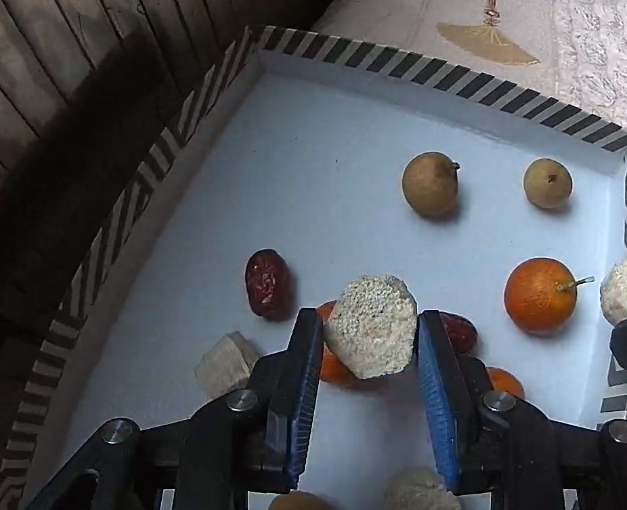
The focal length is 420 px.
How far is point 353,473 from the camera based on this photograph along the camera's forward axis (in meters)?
0.152

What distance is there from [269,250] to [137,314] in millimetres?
73

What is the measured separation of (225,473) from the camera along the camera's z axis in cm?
6.2

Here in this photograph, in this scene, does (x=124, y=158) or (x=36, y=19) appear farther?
(x=124, y=158)

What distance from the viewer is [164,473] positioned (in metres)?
0.071

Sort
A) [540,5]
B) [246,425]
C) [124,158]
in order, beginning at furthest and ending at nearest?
[540,5]
[124,158]
[246,425]

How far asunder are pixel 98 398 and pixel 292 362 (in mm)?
133

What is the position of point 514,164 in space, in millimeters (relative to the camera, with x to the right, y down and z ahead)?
(104, -47, 195)

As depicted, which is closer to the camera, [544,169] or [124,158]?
[544,169]

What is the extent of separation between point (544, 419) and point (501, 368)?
9.9cm

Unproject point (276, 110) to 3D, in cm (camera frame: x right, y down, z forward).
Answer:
(-2.2, -8.0, 22.4)

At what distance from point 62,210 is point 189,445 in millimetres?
174

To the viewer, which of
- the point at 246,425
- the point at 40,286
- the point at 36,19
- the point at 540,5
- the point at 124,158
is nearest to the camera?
the point at 246,425

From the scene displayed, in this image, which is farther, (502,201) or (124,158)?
(124,158)

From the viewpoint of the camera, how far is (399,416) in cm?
15.9

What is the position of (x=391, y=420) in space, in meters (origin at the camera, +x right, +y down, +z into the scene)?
(0.030, 0.068, 0.158)

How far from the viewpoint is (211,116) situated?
0.212 meters

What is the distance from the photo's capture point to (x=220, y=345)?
0.157m

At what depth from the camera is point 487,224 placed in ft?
0.608

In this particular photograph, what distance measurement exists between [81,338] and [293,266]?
0.346 ft

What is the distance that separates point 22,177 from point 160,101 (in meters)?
0.101

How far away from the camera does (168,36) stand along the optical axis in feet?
0.683

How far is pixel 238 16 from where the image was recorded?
0.255 m
